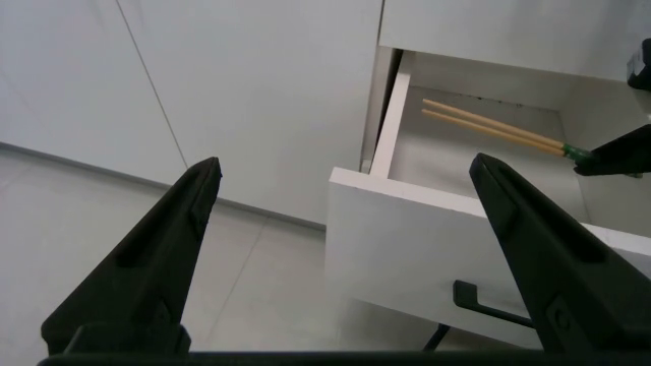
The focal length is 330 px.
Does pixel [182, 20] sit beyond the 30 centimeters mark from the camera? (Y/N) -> Y
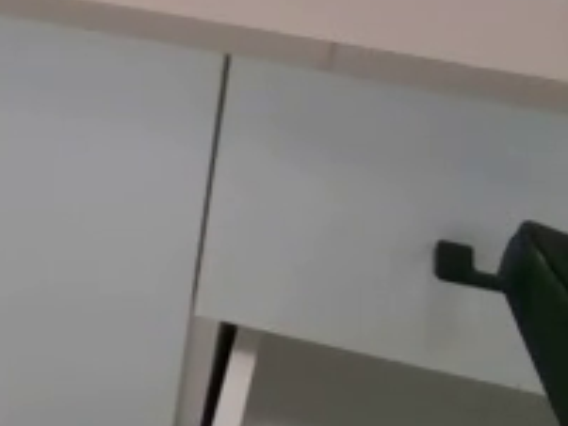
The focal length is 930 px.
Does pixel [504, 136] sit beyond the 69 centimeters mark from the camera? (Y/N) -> N
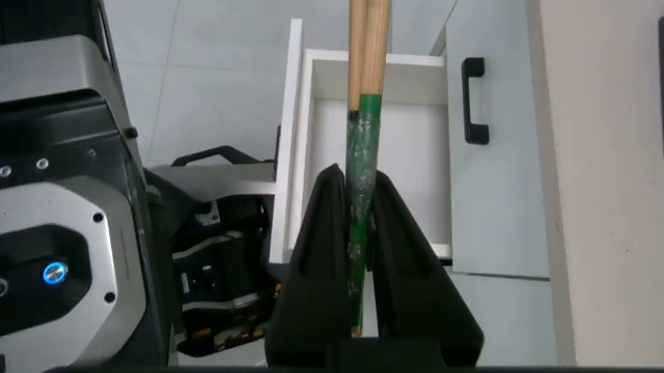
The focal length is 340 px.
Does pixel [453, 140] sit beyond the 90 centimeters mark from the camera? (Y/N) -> N
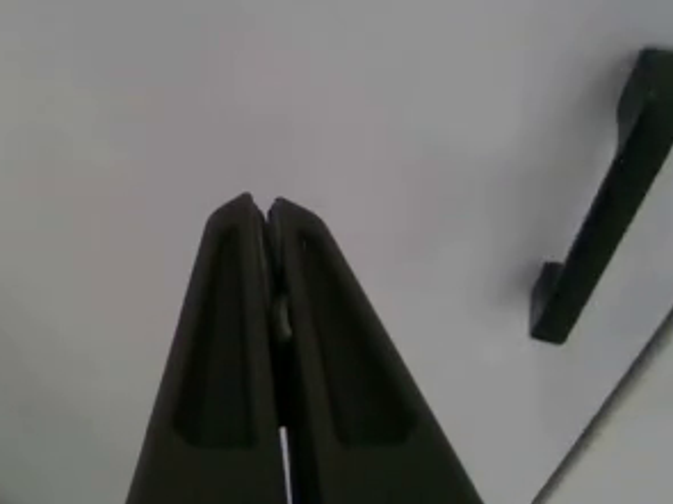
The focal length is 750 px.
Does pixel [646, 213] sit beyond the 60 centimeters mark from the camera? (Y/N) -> N
